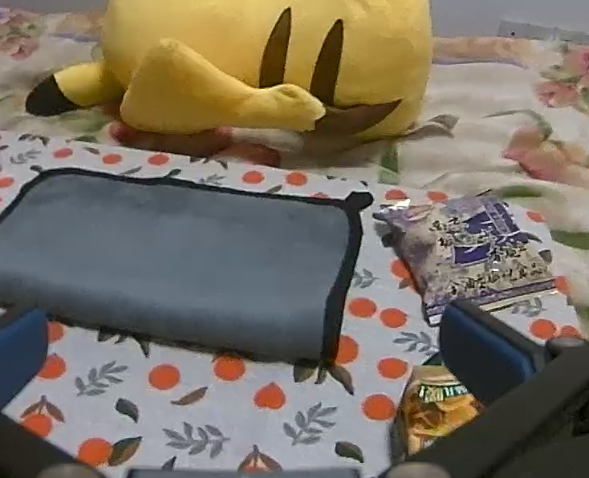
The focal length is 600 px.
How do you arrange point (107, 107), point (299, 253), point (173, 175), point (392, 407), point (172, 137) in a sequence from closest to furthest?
point (392, 407)
point (299, 253)
point (173, 175)
point (172, 137)
point (107, 107)

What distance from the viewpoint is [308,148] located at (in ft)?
2.181

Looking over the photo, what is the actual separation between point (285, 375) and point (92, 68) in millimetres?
520

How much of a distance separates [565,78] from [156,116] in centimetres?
62.1

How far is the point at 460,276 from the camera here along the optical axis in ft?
1.438

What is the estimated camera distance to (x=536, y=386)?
7.9cm

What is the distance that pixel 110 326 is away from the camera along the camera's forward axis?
400 millimetres

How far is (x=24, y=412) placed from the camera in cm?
33.7

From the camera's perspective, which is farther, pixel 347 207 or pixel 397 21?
pixel 397 21

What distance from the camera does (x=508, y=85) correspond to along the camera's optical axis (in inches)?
31.60

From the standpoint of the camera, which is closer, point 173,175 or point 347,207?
point 347,207

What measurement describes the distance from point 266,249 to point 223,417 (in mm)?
155

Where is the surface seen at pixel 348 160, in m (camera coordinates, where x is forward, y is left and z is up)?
(0.655, -0.060, 0.086)

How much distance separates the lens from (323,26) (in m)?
0.585

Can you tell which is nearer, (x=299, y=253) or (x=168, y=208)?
(x=299, y=253)

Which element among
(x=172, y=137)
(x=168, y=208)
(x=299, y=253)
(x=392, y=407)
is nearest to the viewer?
(x=392, y=407)

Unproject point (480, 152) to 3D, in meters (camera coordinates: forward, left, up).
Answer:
(0.668, -0.218, 0.097)

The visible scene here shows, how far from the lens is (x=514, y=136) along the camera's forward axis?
0.700 meters

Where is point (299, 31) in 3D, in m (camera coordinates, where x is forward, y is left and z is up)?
(0.595, -0.007, 0.216)

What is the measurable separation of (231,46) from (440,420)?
1.470 ft

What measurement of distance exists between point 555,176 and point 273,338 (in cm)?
41.7

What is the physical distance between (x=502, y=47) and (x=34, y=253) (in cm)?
77.6

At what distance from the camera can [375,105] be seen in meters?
0.617
